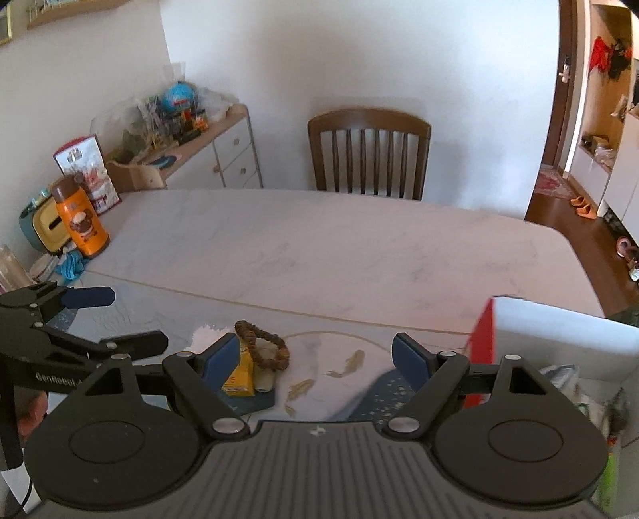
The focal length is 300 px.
1. How far apart are the spot at pixel (417, 152) and the spot at pixel (147, 281) in real space, point to point?
a) 150.1 centimetres b) 59.9 centimetres c) 94.8 centimetres d) 37.8 centimetres
c
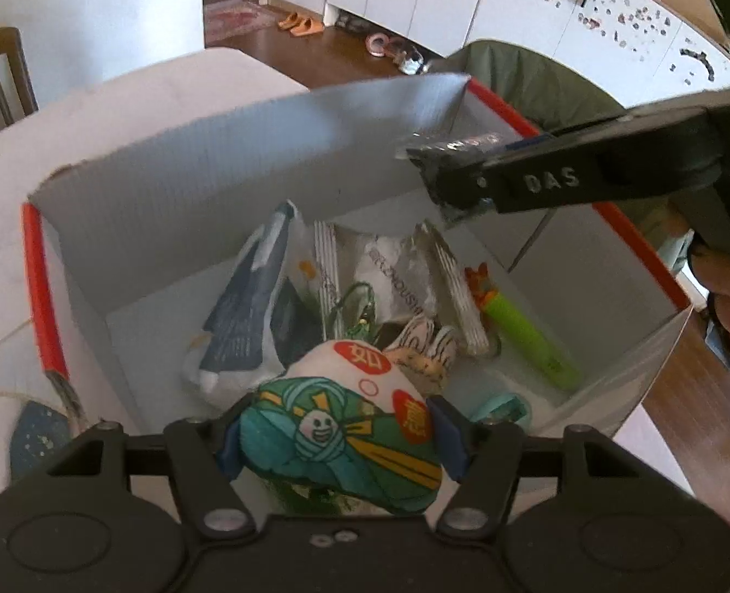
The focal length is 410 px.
2. How far apart are the spot at pixel (621, 60) and the spot at pixel (207, 256) in real space, point to point?
a) 81.0 centimetres b) 167.8 centimetres c) 39.2 centimetres d) 347.2 centimetres
b
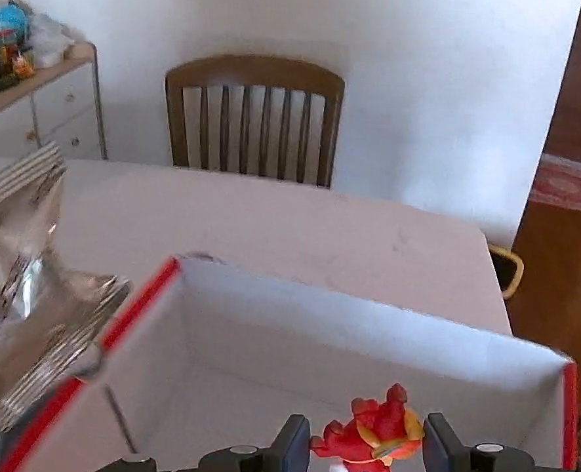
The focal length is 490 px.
3. How far apart are the spot at pixel (400, 61) and the spot at pixel (3, 391) in real space, point to point?
a) 25.9 centimetres b) 71.6 centimetres c) 43.1 centimetres d) 119.2 centimetres
d
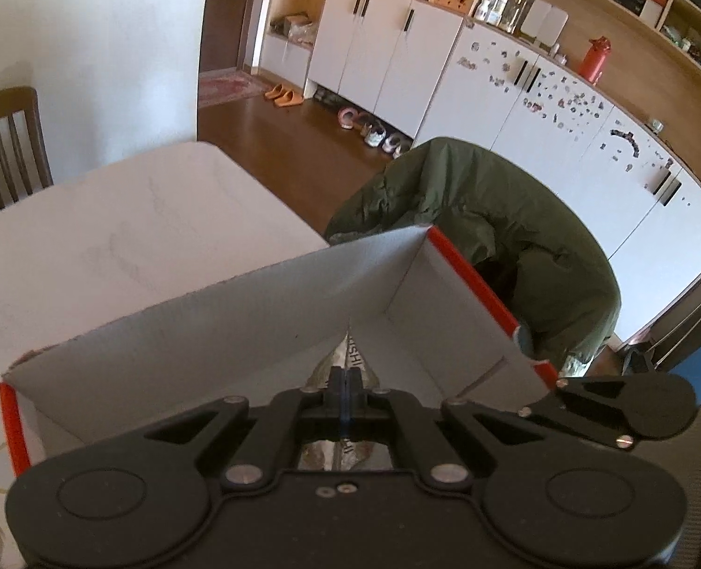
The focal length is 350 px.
4. How far apart are the spot at pixel (161, 104) and the spot at pixel (605, 352) in real space, point to point?
a) 108.7 centimetres b) 24.8 centimetres c) 51.9 centimetres d) 227.9 centimetres
d
